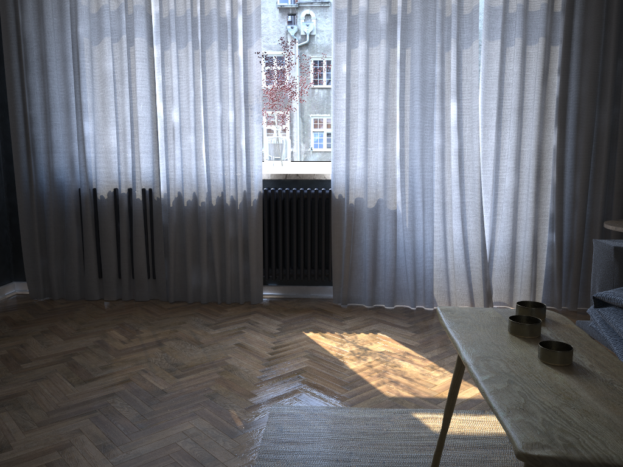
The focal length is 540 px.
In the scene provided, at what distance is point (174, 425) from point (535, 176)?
2535mm

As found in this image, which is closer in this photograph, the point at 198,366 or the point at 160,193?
the point at 198,366

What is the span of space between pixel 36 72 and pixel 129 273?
138 cm

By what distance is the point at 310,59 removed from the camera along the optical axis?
3.63m

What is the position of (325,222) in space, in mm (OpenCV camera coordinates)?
(87, -126, 3433)

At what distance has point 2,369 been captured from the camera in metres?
2.43

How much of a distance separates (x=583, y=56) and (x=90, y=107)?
301 cm

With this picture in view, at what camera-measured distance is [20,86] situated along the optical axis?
3.38 m

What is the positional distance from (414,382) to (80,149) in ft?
8.23

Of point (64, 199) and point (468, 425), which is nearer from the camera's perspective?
point (468, 425)

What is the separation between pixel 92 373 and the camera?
238 centimetres

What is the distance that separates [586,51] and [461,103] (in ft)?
2.55

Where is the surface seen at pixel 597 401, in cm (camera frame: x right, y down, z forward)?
(47, 26, 90)

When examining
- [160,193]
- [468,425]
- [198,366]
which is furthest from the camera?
[160,193]

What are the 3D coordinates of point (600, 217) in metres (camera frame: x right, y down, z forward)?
(1.74, -0.15, 3.25)

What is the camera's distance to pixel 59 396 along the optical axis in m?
2.16

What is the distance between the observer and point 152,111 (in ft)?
11.0

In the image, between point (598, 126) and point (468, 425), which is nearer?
point (468, 425)

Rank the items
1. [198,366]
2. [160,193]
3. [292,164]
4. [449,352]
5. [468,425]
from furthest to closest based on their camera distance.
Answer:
[292,164] → [160,193] → [449,352] → [198,366] → [468,425]

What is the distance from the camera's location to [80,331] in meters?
2.96

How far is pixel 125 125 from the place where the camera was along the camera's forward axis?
135 inches

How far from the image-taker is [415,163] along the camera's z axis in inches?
130

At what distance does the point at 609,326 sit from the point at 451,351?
0.80 metres
